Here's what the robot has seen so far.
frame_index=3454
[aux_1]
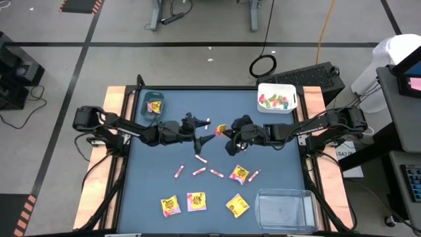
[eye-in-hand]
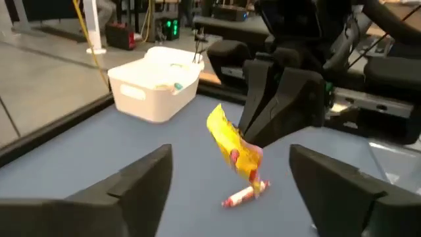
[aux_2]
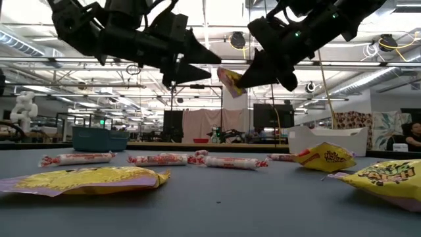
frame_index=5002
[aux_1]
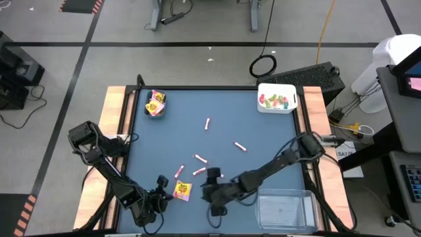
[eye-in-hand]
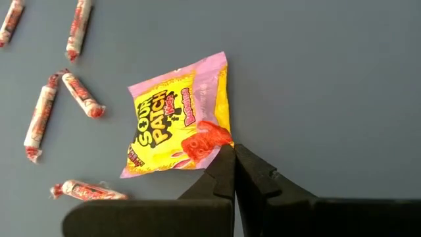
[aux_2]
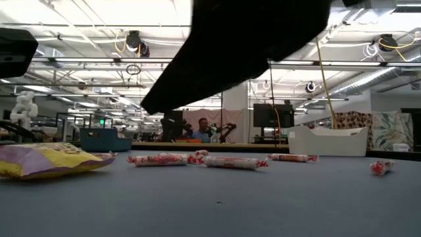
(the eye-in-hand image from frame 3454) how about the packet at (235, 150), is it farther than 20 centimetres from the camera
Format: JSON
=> {"value": false}
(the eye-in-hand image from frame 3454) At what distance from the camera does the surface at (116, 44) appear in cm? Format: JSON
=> {"value_cm": 363.6}
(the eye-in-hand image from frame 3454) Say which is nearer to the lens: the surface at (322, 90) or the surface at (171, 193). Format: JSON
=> {"value": "surface at (322, 90)"}
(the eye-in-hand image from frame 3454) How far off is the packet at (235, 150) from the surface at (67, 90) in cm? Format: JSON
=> {"value_cm": 268.2}
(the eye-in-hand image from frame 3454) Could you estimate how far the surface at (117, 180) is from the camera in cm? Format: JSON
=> {"value_cm": 6.8}
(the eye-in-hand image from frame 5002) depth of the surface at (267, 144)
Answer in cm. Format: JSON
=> {"value_cm": 12.0}
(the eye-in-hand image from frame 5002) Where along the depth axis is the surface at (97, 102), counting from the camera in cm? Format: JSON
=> {"value_cm": 19.0}
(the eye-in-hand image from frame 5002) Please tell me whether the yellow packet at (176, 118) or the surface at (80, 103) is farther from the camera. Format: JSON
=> {"value": "surface at (80, 103)"}
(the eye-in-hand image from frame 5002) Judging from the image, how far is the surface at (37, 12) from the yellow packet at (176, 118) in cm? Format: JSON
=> {"value_cm": 30.8}
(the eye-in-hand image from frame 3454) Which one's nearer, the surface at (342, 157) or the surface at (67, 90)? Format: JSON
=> {"value": "surface at (342, 157)"}
